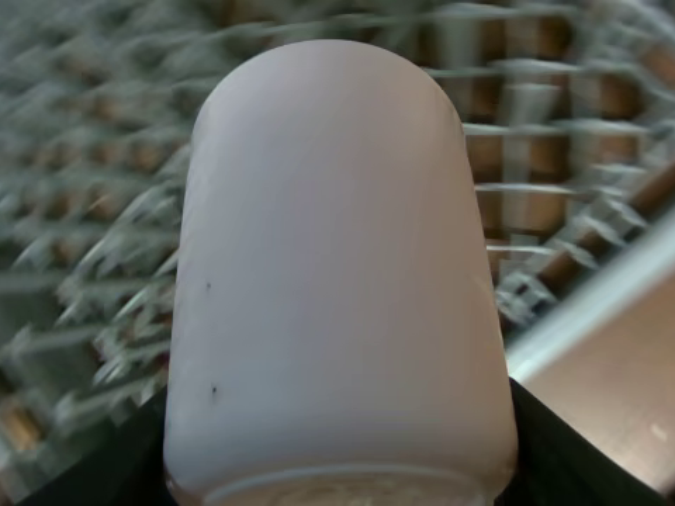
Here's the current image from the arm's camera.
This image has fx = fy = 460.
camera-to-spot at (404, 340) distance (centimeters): 7.0
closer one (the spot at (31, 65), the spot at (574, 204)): spot at (574, 204)
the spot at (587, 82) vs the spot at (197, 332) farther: spot at (587, 82)
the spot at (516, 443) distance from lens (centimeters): 7.5
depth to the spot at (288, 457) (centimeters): 6.4
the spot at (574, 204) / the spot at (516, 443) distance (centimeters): 23.4
